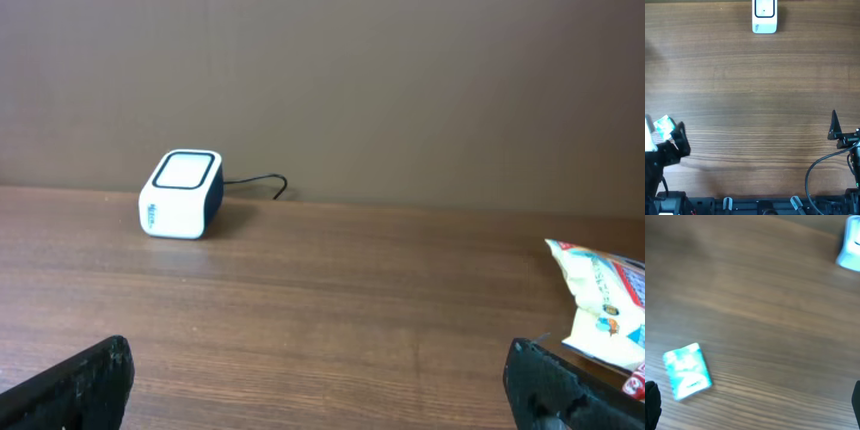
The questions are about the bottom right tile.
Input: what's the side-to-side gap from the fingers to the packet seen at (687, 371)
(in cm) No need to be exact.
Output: Probably 11 cm left.
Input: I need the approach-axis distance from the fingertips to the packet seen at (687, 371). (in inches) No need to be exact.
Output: 6 in in the pointing direction.
